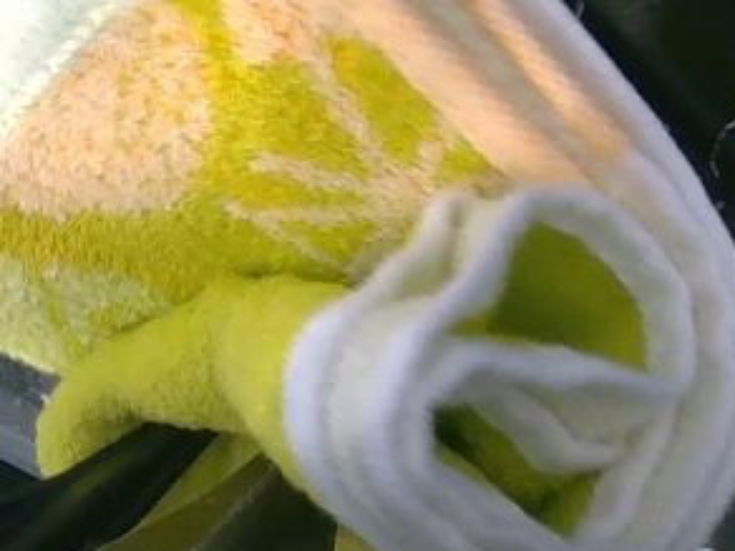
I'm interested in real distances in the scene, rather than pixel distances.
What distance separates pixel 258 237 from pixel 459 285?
0.119ft

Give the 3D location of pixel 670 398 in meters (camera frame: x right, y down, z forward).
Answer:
(0.035, 0.014, 0.110)

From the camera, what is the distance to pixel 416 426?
107 mm

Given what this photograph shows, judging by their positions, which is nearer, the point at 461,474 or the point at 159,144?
the point at 461,474

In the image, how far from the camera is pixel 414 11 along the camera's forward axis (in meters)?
0.11

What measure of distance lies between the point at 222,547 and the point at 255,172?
0.171ft

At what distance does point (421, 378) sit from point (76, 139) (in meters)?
0.06

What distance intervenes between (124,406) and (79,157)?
39mm

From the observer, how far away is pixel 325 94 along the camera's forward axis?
0.393 ft

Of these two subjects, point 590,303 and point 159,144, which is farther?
point 159,144

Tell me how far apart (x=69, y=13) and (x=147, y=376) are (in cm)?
5.2

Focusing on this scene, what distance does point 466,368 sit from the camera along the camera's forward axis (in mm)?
109

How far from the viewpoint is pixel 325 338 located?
0.11 m

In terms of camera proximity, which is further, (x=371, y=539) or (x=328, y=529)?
(x=328, y=529)

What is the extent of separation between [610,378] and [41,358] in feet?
0.36

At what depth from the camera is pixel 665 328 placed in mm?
109

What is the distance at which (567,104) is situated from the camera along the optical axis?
0.352 ft

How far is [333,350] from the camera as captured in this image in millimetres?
112

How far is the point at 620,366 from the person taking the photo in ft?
0.36

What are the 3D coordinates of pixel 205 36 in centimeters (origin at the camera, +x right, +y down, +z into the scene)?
(-1.9, -2.9, 12.4)

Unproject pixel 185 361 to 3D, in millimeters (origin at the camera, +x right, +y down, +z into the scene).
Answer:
(-25, 12, 144)
